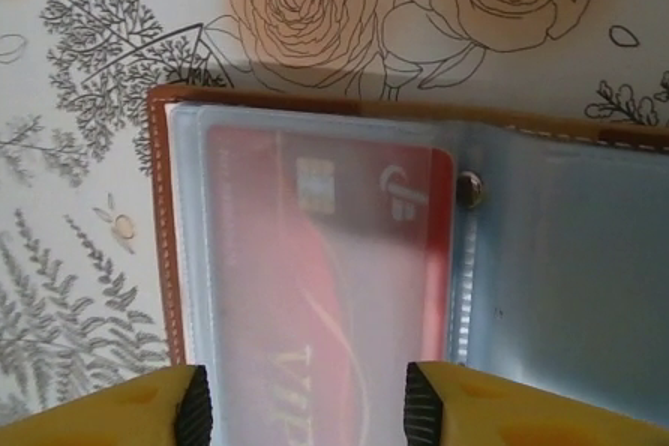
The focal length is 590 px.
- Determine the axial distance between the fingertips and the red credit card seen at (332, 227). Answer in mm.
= 31
